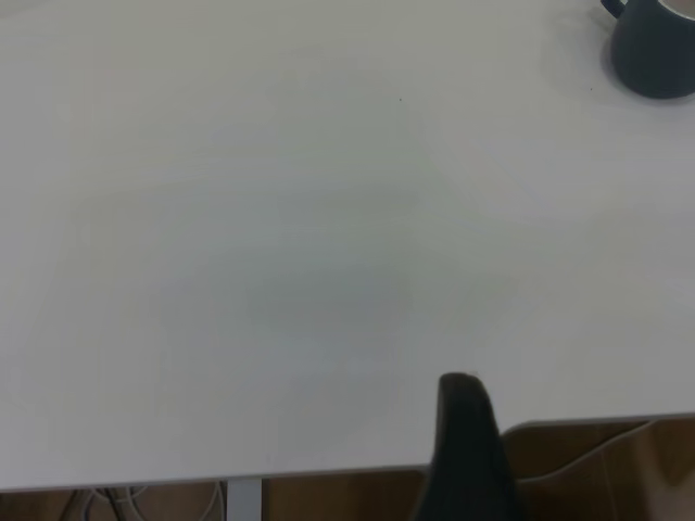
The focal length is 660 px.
closer: the spot at (85, 55) or the spot at (200, 502): spot at (85, 55)
estimated depth of the grey cup seen at (655, 50) (centimeters): 53.0
the spot at (181, 283) distance to camera (centimeters): 51.0
the spot at (558, 328) z distance from camera (centimeters): 48.9
farther from viewpoint the spot at (455, 471) vs the spot at (265, 43): spot at (265, 43)
real distance the grey cup seen at (655, 50) to the spot at (181, 283) (centimeters): 41.3
